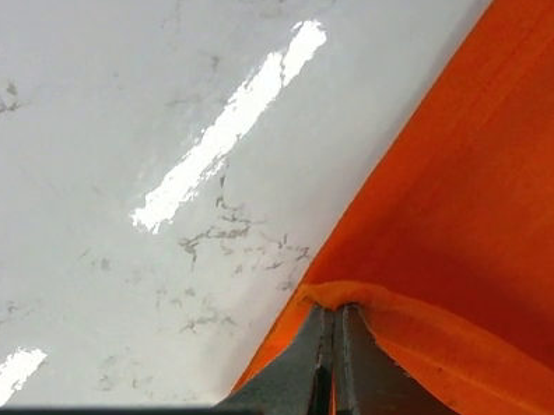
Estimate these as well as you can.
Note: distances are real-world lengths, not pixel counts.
[request] How much is the distance from pixel (146, 260) to pixel (10, 363)? Round it.
[reply] 7cm
[request] Is pixel (428, 280) less than 20cm from the camera? (Y/N)
[reply] Y
[request] Give me the range from the camera to pixel (398, 211). Round it.
[reply] 16cm
[request] What is the depth value of pixel (146, 260)? Round it.
[reply] 19cm
[request] Measure how far pixel (13, 302) and pixel (398, 211) are from each other. Round it.
[reply] 14cm
[request] Which object, pixel (467, 27) or pixel (10, 363), has more distance to the camera?
[reply] pixel (10, 363)
